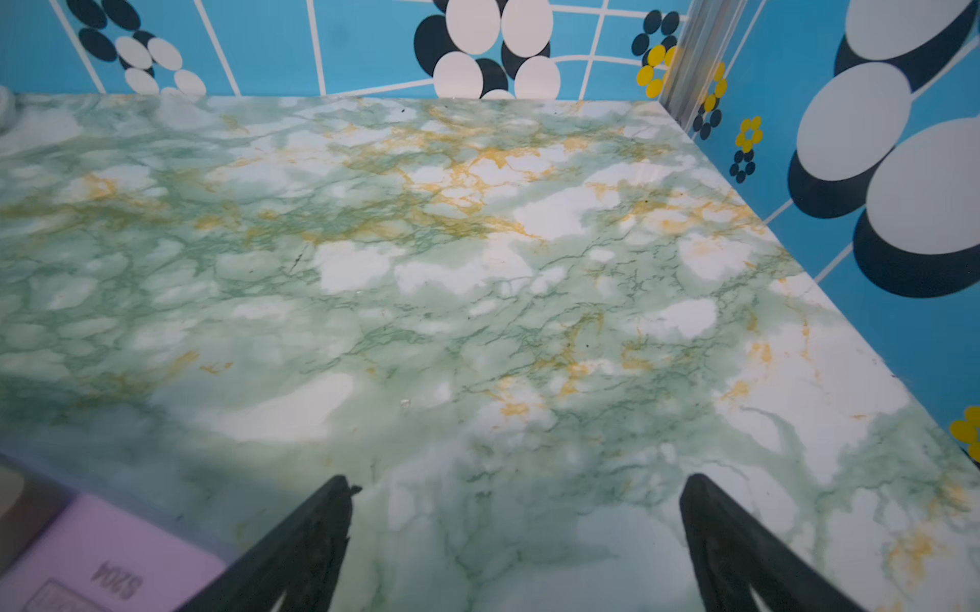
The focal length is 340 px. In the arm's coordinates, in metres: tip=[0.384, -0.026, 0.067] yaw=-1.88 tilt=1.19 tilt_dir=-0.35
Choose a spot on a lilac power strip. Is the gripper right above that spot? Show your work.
Lilac power strip: at (106, 557)
Spot straight below the gripper: (499, 527)
Error right in the image ~ -0.107 m
Error up in the image ~ -0.013 m
Image right, in the arm's axes = (cos(yaw), sin(yaw)) = (cos(-1.88), sin(-1.88)) = (-0.304, -0.953)
Image up, in the arm's axes = (-sin(yaw), cos(yaw)) = (0.953, -0.304)
Move = error right * image right + error up * image up = -0.107 * (-0.304, -0.953) + (-0.013) * (0.953, -0.304) = (0.020, 0.106) m
Goal = tip + move = (0.384, -0.026) + (0.020, 0.106) = (0.404, 0.080) m
Length of the move = sqrt(0.020**2 + 0.106**2) = 0.108 m
Lined up (within 0.02 m)? 0.108 >= 0.02, so no
